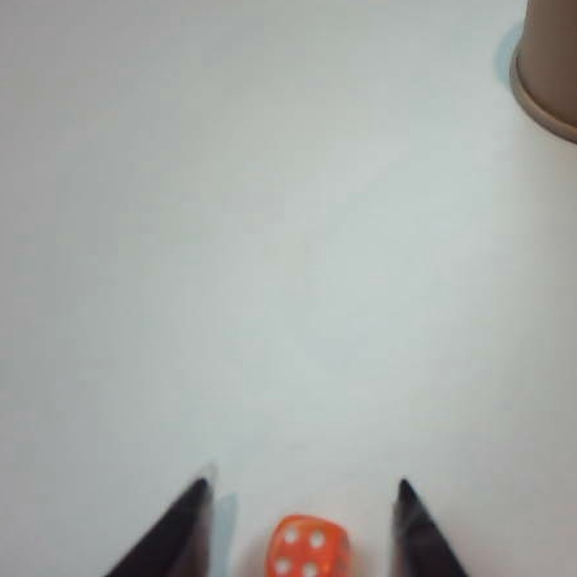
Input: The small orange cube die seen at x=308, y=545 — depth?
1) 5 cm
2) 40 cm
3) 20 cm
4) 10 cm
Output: 4
